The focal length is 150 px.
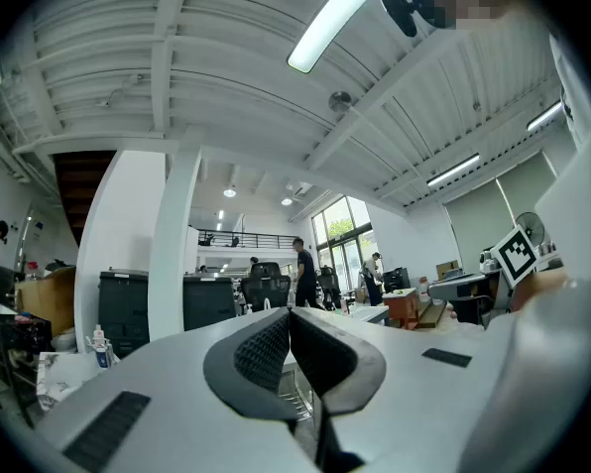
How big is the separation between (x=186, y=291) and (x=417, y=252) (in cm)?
559.2

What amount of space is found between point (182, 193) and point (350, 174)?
266.4 centimetres

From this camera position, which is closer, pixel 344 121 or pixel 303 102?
pixel 303 102

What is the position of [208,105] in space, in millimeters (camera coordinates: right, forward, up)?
(-907, 1140, 1404)

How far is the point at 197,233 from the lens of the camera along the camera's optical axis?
241.2 centimetres

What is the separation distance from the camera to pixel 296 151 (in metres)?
2.012

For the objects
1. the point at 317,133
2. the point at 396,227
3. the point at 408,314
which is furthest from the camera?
the point at 396,227

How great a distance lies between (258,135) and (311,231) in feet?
19.455

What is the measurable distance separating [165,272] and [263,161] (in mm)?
1644

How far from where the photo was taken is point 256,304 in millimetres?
1523

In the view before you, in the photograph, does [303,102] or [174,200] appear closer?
[174,200]

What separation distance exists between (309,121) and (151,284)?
2.300 metres

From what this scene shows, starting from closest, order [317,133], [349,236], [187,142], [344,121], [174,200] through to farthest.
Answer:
[174,200] → [187,142] → [344,121] → [317,133] → [349,236]

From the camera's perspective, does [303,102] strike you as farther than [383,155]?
No

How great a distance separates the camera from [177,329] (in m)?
0.791

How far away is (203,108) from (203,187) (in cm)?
564.7

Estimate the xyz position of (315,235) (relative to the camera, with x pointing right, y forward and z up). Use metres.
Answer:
(0.993, 7.266, 0.049)

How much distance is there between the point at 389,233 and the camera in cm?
479.5

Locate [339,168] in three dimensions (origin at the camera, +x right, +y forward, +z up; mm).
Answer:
(782, 2455, 1201)

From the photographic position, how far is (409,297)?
220.9 cm

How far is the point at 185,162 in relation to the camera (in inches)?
45.85

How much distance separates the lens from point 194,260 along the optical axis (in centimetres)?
222.7

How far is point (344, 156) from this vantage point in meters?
2.192
